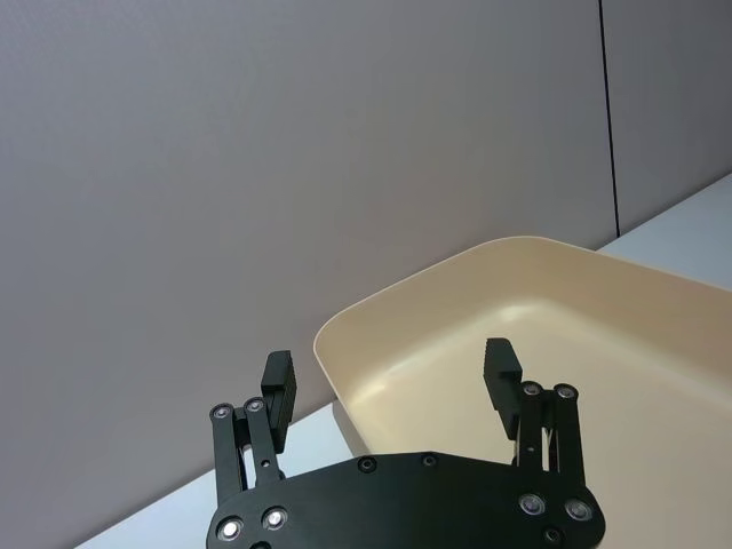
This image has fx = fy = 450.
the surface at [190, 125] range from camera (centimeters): 31.7
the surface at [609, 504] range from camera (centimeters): 27.2
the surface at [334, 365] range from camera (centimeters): 39.9
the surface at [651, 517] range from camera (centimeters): 25.8
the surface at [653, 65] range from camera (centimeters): 50.6
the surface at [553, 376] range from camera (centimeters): 37.8
